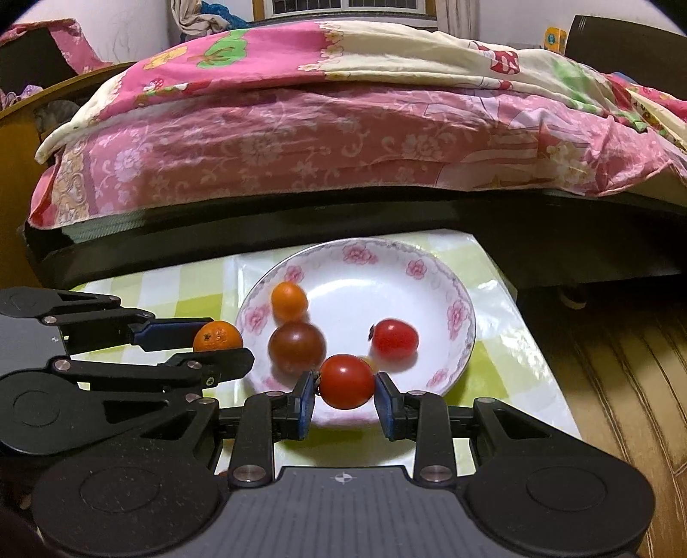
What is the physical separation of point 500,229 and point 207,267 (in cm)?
34.7

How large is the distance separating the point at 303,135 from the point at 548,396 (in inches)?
12.49

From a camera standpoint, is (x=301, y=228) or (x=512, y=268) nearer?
(x=301, y=228)

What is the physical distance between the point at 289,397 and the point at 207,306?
0.747ft

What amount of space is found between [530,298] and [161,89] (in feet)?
2.582

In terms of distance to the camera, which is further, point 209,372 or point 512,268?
point 512,268

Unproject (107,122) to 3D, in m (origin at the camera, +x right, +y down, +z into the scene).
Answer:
(-0.301, -0.227, 0.267)

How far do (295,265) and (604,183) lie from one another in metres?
0.410

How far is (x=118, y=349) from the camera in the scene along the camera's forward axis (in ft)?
0.870

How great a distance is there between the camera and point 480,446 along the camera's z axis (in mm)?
76

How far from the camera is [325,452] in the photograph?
0.198 metres

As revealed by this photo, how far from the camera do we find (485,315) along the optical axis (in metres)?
0.259

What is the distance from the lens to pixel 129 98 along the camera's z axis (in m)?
0.252

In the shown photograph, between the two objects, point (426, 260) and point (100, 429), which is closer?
point (100, 429)

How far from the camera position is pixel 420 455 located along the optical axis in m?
0.064

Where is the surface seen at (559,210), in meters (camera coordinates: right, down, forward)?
(0.277, -0.120, 0.335)

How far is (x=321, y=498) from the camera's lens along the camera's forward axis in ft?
0.165

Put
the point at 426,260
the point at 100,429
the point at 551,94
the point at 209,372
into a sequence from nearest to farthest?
the point at 100,429 → the point at 209,372 → the point at 426,260 → the point at 551,94

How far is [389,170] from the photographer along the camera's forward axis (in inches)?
12.02

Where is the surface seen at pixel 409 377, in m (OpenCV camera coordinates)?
(0.046, 0.054, 0.222)

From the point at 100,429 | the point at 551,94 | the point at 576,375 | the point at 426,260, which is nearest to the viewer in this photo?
the point at 100,429

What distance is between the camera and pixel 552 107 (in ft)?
0.914

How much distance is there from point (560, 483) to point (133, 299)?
39.6 centimetres
